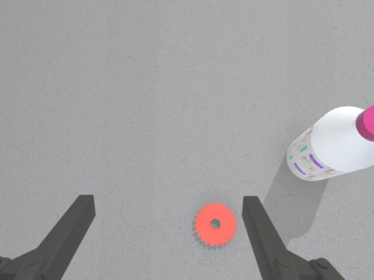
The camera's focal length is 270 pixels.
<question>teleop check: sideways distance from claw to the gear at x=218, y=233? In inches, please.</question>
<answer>2.1 inches to the right</answer>
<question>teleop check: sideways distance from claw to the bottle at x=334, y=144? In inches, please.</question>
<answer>6.1 inches to the right</answer>
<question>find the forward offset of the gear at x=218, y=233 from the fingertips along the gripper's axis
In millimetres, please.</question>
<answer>about 176 millimetres</answer>
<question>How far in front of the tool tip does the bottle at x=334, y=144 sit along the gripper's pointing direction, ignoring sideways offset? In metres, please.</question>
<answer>about 0.110 metres</answer>
